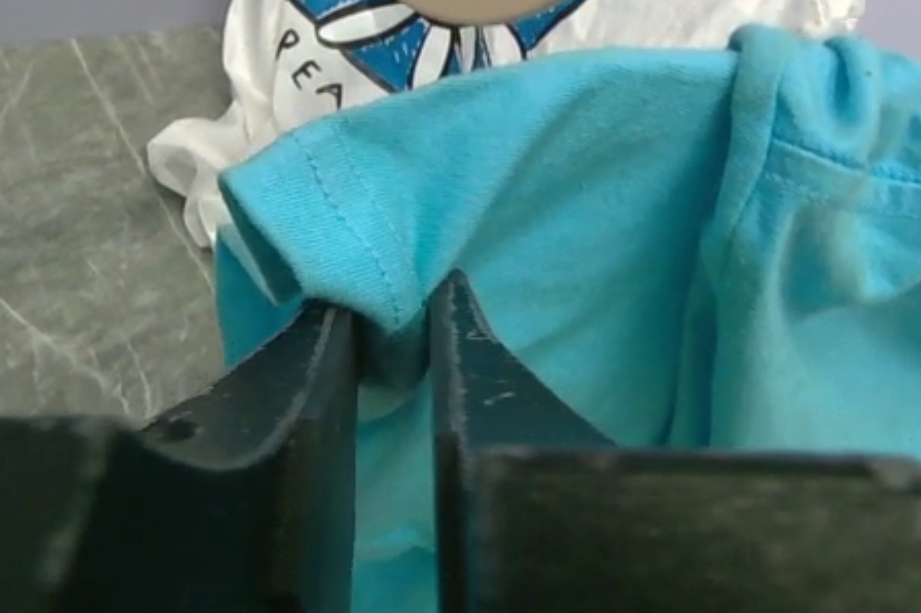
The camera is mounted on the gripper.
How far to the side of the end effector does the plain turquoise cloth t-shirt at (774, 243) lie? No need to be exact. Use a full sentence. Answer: The off-center distance of the plain turquoise cloth t-shirt from the gripper centerline is 0.07m to the right.
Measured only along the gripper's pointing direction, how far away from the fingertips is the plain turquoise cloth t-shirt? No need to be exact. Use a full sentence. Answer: Along the gripper's pointing direction, the plain turquoise cloth t-shirt lies ahead of the fingertips by 0.01m.
